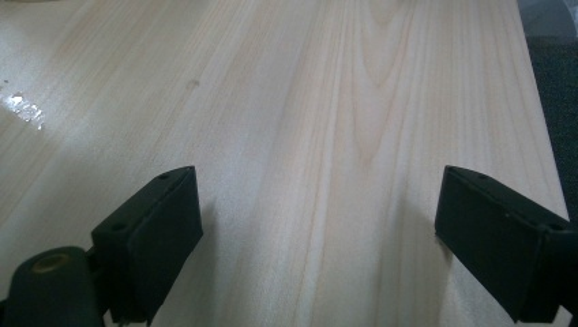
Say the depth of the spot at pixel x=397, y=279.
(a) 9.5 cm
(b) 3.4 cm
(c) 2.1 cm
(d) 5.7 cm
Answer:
(a) 9.5 cm
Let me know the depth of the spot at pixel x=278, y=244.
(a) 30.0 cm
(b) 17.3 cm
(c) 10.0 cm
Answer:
(c) 10.0 cm
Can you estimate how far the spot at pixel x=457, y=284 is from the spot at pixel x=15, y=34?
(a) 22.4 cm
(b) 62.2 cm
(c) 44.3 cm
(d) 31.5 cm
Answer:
(a) 22.4 cm
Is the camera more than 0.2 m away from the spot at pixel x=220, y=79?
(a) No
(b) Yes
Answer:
(a) No
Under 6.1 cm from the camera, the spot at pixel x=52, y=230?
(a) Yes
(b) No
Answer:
(b) No
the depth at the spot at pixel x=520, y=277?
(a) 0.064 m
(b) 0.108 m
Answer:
(a) 0.064 m
